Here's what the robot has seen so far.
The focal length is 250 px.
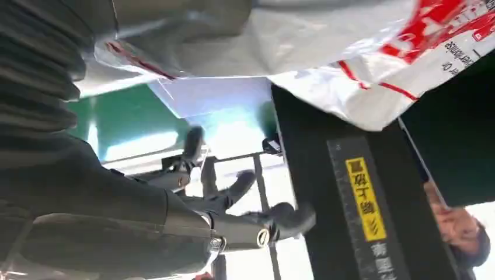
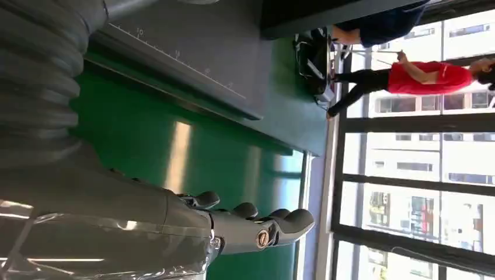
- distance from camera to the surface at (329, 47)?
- The distance from the camera to the surface at (329, 47) is 63.1 centimetres.
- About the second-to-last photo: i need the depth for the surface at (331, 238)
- In camera coordinates, the surface at (331, 238) has a depth of 29.5 centimetres.
